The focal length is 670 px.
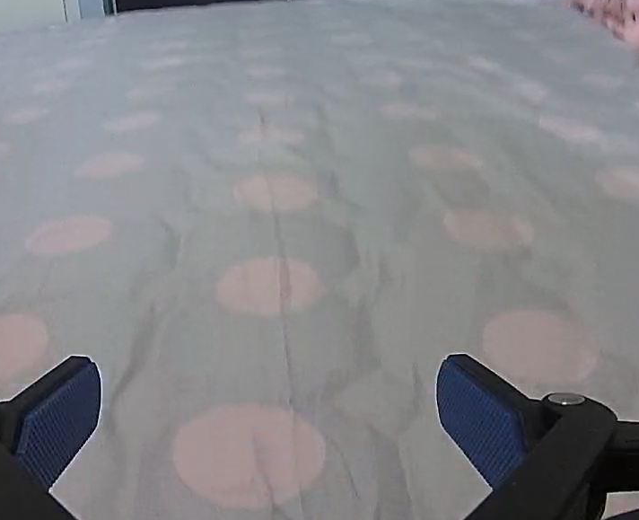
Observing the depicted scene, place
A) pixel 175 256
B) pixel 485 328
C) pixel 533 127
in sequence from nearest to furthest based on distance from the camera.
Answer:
1. pixel 485 328
2. pixel 175 256
3. pixel 533 127

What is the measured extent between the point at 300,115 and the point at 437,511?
556mm

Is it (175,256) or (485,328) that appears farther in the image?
(175,256)

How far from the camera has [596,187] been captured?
0.561 metres

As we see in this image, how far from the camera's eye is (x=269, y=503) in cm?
28.3

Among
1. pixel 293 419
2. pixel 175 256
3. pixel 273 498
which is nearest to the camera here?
pixel 273 498

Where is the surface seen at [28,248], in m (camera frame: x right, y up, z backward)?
(-0.227, 0.007, -0.492)

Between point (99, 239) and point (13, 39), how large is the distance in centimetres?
110.0

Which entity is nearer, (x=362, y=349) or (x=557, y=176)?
(x=362, y=349)

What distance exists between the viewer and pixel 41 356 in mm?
372

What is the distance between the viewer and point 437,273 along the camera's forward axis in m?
0.451

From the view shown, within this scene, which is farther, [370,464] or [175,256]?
[175,256]

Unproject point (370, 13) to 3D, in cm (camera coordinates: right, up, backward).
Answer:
(10.9, 50.2, -131.7)

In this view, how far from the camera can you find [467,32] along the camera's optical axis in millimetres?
1148

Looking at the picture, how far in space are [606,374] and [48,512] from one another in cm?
34.1

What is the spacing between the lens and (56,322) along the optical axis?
1.328ft

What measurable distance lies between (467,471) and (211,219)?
30.6cm

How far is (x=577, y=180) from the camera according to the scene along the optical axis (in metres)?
0.578

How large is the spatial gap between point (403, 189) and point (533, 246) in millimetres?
137

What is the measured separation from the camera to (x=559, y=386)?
0.345 m

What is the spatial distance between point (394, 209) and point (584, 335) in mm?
204

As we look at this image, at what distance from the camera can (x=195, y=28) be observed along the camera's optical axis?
50.55 inches

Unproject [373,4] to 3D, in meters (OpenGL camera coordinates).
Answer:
(0.128, 0.570, -1.432)
